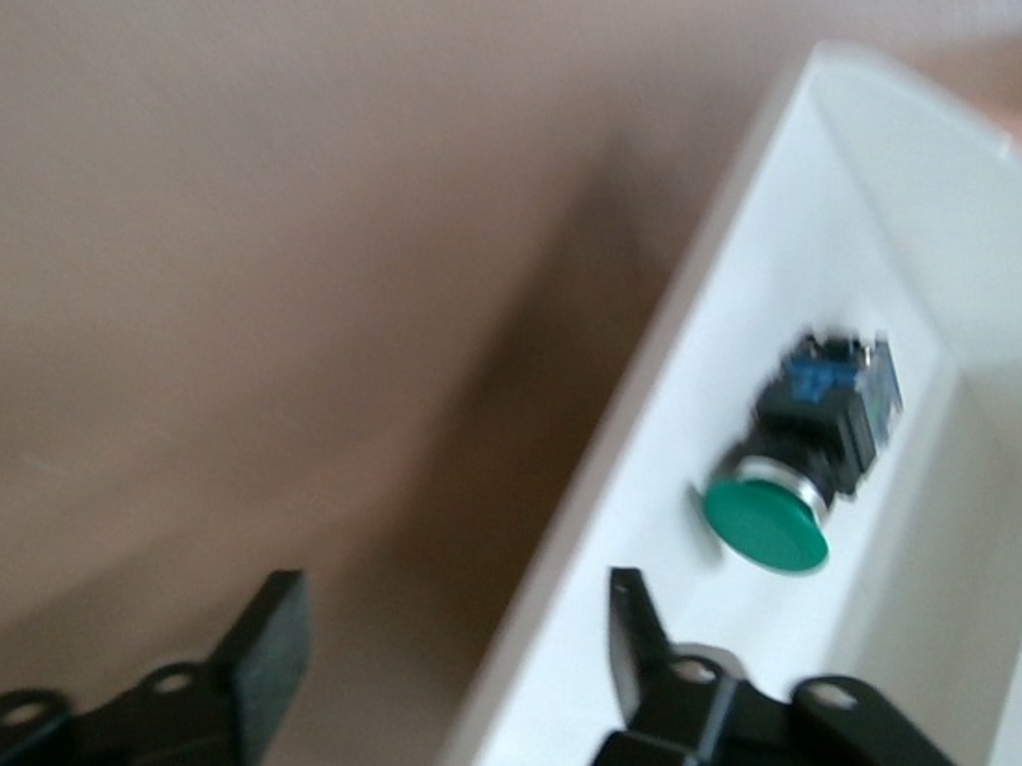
### will need to grip the button, how wide is it
approx. 46 millimeters

### What's the span of the button along its longest direction?
approx. 91 millimeters

### Camera-to-button range?
approx. 234 millimeters

